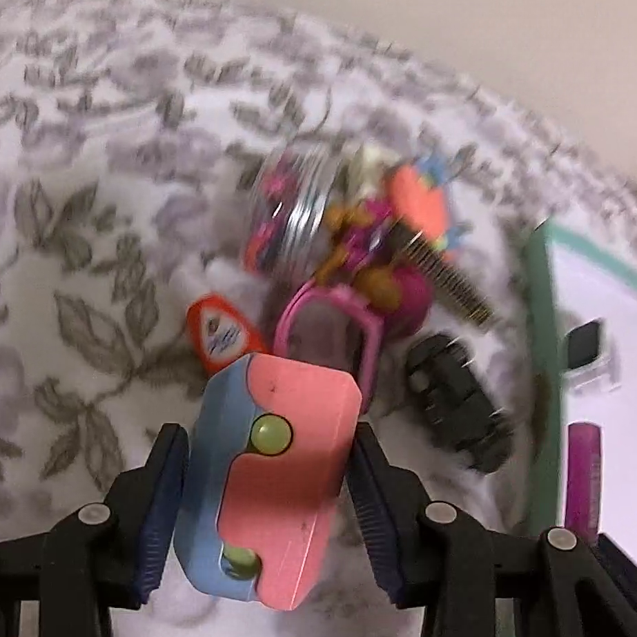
The salmon-and-blue block seen at (272, 432) lies at a distance from the comb seen at (453, 289) of about 15.3 cm.
Between the comb seen at (453, 289) and the salmon-and-blue block, the one that lies farther from the camera is the comb.
Measured across, the salmon-and-blue block comes to 4.0 cm.
